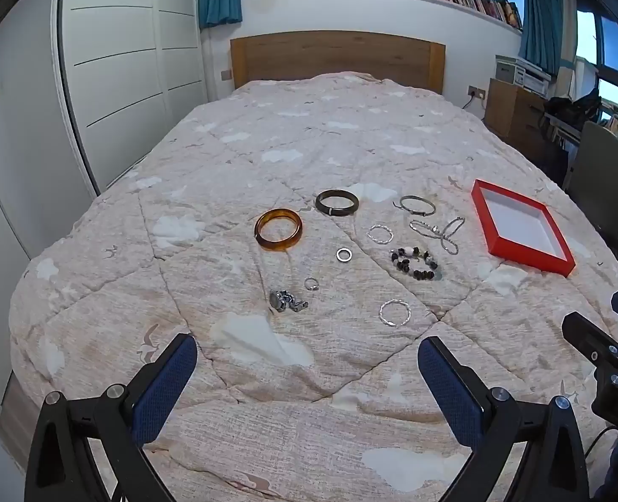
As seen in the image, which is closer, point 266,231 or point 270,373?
point 270,373

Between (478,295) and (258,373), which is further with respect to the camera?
(478,295)

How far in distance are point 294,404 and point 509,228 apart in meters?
0.502

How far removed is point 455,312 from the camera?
0.286 meters

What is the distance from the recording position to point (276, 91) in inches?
51.55

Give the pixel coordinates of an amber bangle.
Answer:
[278, 229]

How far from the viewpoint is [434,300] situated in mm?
304

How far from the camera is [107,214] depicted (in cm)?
47.0

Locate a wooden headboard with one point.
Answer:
[337, 58]

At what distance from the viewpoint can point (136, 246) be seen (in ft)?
1.261

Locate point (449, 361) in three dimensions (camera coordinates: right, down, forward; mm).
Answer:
(52, 40, 80)

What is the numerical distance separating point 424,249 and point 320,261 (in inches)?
6.23

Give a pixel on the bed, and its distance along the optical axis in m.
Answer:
(301, 152), 0.631 m

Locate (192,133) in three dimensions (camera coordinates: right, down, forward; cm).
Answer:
(-45.3, -46.2, 87.2)

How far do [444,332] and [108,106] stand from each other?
1.387m

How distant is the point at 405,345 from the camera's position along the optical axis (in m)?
0.264

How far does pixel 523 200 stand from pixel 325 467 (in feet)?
2.056

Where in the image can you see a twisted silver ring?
(380, 234)

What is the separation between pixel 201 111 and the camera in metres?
1.100

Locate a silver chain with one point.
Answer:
(436,232)

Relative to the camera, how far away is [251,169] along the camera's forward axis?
573mm

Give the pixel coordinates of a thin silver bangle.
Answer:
[415,205]
